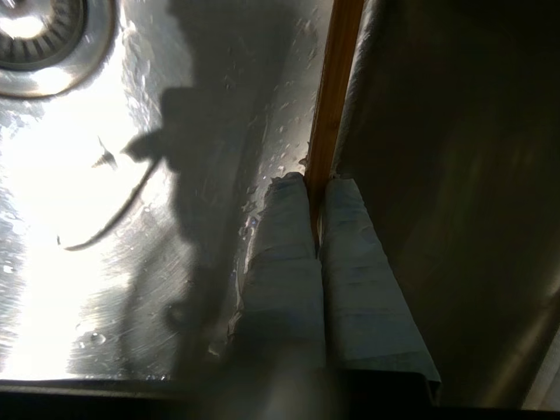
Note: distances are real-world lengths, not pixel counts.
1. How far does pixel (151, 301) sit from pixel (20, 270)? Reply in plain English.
They're about 9.1 cm apart.
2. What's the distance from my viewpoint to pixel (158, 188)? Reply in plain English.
27.0 cm or so.
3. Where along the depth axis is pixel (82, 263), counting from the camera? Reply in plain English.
Somewhere near 26.6 cm.
